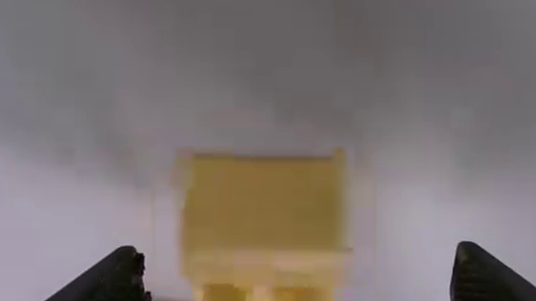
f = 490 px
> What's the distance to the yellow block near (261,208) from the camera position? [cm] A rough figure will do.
About 9 centimeters
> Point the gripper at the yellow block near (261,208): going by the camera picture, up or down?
Up
